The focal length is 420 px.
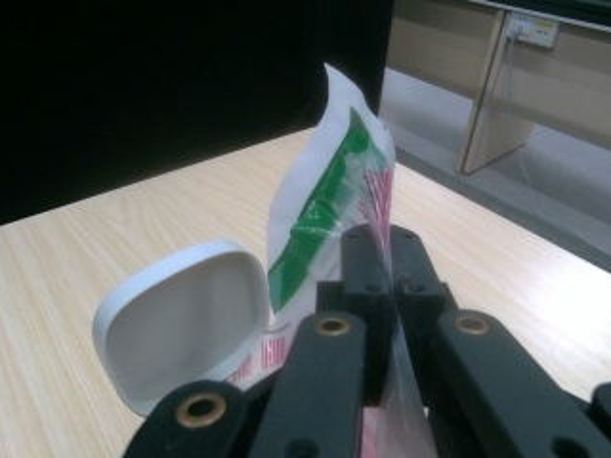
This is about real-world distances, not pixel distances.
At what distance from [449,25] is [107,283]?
1660mm

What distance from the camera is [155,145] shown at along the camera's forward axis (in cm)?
99.5

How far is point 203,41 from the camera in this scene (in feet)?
3.13

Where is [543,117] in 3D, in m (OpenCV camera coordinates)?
(0.904, -0.425, 1.506)

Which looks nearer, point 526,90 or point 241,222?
point 241,222

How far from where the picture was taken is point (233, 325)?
0.20 meters

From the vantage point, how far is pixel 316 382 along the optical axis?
2.26 inches

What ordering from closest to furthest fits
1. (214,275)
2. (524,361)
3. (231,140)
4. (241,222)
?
(524,361) < (214,275) < (241,222) < (231,140)

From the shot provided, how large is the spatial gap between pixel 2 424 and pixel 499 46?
1714mm

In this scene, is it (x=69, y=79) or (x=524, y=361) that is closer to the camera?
(x=524, y=361)

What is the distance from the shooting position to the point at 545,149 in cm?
207.7

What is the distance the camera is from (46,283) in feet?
1.32

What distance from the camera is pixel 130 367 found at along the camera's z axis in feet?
0.56

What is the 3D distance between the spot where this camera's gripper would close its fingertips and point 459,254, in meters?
0.36

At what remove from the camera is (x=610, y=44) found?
1248 millimetres

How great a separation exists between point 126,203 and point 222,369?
1.156 feet

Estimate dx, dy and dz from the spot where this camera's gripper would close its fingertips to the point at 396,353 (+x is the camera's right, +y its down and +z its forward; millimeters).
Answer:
(0, 17, -34)

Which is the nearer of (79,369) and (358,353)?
(358,353)

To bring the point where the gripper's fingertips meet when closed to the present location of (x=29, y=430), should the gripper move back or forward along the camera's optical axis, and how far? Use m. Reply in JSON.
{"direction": "forward", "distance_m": 0.184}

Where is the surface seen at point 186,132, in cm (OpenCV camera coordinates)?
(-28.8, -23.5, 103.7)

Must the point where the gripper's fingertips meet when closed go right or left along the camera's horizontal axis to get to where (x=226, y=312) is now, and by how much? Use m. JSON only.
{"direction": "left", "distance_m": 0.054}

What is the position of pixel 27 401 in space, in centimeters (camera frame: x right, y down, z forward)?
(-19.8, 12.4, 31.2)

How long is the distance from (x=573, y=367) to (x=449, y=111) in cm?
228.0

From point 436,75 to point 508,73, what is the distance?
1.017 ft

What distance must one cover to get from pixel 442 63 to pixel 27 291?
1.72 meters

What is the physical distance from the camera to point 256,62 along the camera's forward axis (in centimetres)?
109.1

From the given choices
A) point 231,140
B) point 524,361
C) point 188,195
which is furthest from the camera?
point 231,140
